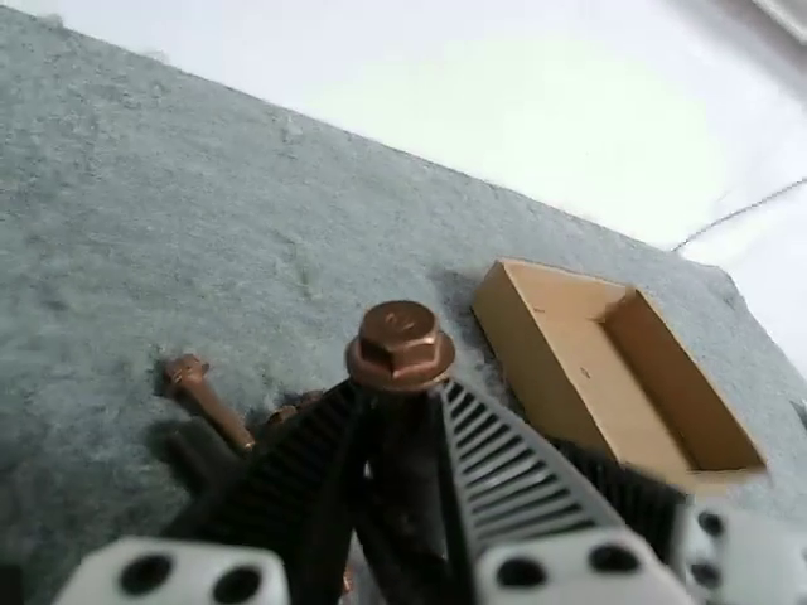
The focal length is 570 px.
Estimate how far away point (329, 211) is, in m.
0.375
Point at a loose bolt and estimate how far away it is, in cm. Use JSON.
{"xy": [203, 395], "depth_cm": 23.6}
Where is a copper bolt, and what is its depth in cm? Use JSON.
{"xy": [401, 344], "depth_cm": 11.2}
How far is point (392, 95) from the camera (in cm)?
45.6
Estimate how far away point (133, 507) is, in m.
0.194
